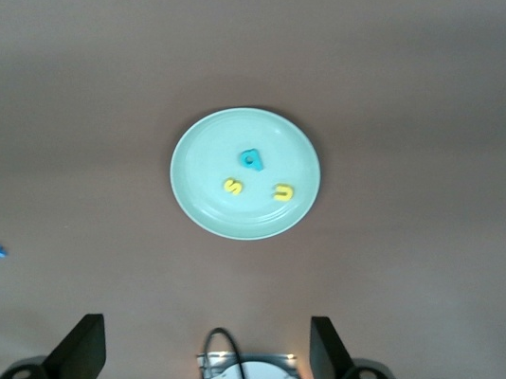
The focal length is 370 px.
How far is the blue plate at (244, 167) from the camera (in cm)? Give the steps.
True span: about 19.7 cm
Edge pixels: (171, 173), (319, 173)
Span in pixels = 319 - 171 = 148 px
Distance = focal length * true span / span in pixels = 370 * 19.7 / 148 = 49.2 cm
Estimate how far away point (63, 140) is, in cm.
50.6
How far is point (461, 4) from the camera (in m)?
0.385
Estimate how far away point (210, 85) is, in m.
0.451
